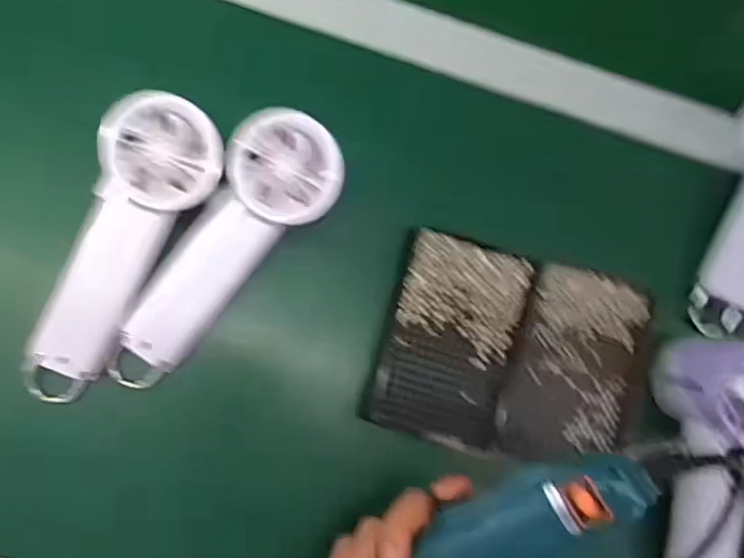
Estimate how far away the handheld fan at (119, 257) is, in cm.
35.1
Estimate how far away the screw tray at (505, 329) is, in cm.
40.2
